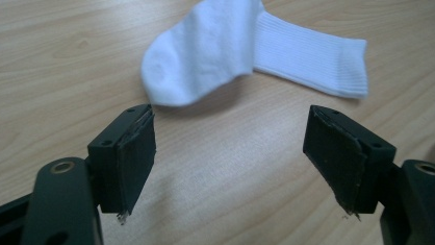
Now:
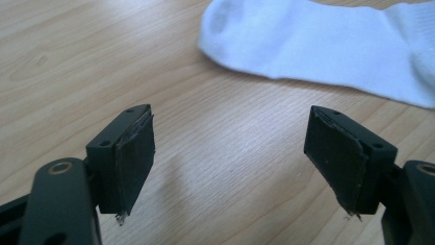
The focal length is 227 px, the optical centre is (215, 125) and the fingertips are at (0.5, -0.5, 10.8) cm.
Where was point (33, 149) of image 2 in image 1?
[71, 116]
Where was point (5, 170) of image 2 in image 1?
[45, 131]
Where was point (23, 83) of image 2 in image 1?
[64, 61]
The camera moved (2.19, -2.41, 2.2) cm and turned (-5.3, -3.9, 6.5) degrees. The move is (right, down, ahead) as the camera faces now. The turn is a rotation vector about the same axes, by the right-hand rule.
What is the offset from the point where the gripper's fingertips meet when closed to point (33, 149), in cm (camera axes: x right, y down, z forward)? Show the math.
Match in image 1: (71, 116)
Lens distortion: small
With the camera's turn undone = (71, 116) rotated by (5.3, 3.9, -6.5) degrees = (90, 111)
Disparity in x = 90 - 33 = 57 px
Pixels from centre = 90 - 215 = -125 px
Depth = (focal length × move right - pixels from centre × move ahead) / disparity = (227 × 2.19 - (-125) × 2.2) / 57 = (497.13 - (-275)) / 57 = 772.13 / 57 = 13.5 cm
Right of the camera ≈ -11.0 cm
Down from the camera ≈ 1.5 cm
Offset = (right, down, depth) - fingertips = (-11.0, 1.5, 13.5) - (0.5, -0.5, 10.8) = (-11.5, 2.0, 2.7) cm
Is that point where the fingertips would close? no
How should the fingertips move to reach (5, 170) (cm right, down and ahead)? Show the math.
Match in image 1: (45, 131)
Lens distortion: small
With the camera's turn undone = (45, 131) rotated by (5.3, 3.9, -6.5) degrees = (69, 128)
Disparity in x = 69 - 5 = 64 px
Pixels from centre = 69 - 215 = -146 px
Depth = (focal length × move right - pixels from centre × move ahead) / disparity = (227 × 2.19 - (-146) × 2.2) / 64 = (497.13 - (-321.2)) / 64 = 818.33 / 64 = 12.8 cm
Right of the camera ≈ -12.0 cm
Down from the camera ≈ 2.6 cm
Offset = (right, down, depth) - fingertips = (-12.0, 2.6, 12.8) - (0.5, -0.5, 10.8) = (-12.5, 3.1, 2.0) cm
Is that point where the fingertips would close? no
